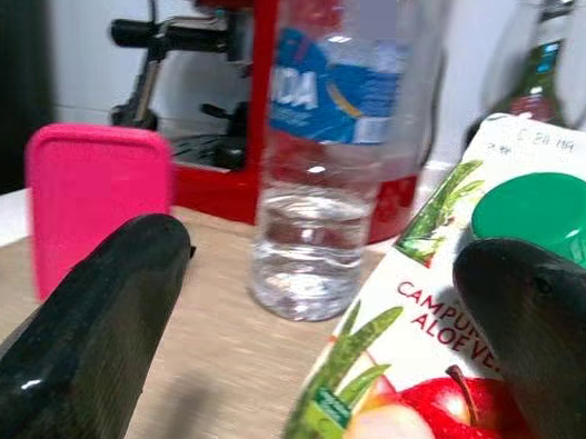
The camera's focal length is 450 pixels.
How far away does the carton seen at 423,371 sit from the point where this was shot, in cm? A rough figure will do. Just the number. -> 11
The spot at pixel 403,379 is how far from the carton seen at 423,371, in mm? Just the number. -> 5
